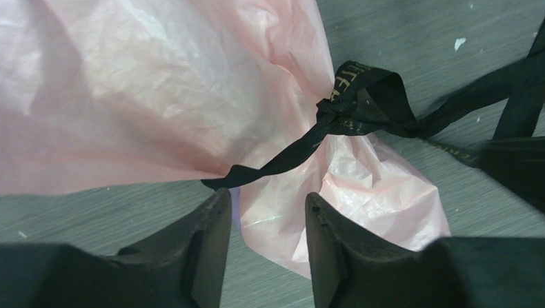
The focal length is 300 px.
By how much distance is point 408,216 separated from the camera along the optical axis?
0.19 metres

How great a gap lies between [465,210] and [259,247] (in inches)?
7.33

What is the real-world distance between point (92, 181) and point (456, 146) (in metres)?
0.26

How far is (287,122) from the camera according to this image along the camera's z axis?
0.596 ft

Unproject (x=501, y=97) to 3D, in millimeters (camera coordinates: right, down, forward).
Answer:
(184, -45, 239)

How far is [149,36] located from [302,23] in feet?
0.28

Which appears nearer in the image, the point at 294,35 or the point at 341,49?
the point at 294,35

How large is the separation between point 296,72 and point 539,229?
270 mm

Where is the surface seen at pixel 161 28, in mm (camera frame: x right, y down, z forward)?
(-52, -59, 140)

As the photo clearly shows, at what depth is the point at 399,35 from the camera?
0.22 m

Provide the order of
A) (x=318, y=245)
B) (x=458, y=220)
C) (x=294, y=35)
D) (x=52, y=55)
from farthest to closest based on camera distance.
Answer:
1. (x=458, y=220)
2. (x=294, y=35)
3. (x=52, y=55)
4. (x=318, y=245)

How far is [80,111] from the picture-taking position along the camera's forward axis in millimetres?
144

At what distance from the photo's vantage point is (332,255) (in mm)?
73

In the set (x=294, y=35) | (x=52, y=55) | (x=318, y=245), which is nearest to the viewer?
(x=318, y=245)

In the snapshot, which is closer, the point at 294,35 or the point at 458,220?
the point at 294,35

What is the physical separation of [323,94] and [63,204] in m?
0.21

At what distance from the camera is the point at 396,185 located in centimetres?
18.4

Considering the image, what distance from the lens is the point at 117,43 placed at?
0.450 ft

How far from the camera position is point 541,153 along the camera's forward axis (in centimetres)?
9.1

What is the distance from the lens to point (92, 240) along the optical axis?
0.753 ft

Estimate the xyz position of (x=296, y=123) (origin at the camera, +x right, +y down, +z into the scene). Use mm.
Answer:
(15, -18, 182)

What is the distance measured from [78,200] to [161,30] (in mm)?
156

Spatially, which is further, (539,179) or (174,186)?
(174,186)
